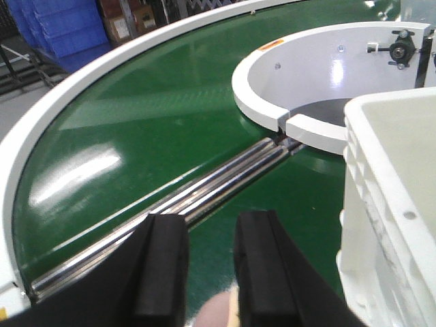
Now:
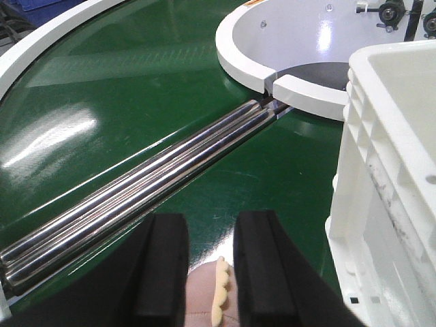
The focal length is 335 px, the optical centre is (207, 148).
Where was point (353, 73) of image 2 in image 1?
[348, 120]
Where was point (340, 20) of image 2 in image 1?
[352, 60]
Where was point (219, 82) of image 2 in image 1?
[235, 121]
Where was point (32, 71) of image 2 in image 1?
[65, 114]
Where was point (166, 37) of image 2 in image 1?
[187, 80]
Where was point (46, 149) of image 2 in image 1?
[76, 186]
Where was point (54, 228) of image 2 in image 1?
[81, 260]
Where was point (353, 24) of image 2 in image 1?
[365, 63]
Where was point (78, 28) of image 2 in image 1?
[106, 73]
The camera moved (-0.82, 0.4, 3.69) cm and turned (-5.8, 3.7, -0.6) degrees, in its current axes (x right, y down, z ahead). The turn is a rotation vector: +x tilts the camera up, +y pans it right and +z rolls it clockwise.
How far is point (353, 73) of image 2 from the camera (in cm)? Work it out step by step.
Same point in image 1: (348, 120)
Lens distortion: small
With the camera's turn undone = (348, 120) rotated by (5.8, -3.7, 0.6) degrees = (325, 88)
Shift in x = 325 - 353 = -28 px
Pixels from centre = 325 - 207 = 118 px
Depth = (focal length * move right - pixels from centre * move ahead) / shift = (335 * (-0.82) - 118 * 3.69) / (-28) = (-274.7 - 435.42) / (-28) = -710.12 / (-28) = 25.4 cm
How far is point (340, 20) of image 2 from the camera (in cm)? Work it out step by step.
Same point in image 1: (352, 60)
Lens distortion: small
With the camera's turn undone = (352, 60) rotated by (5.8, -3.7, 0.6) degrees = (332, 27)
Shift in x = 332 - 340 = -8 px, too small to triangulate
Estimated depth ~ 95.3 cm
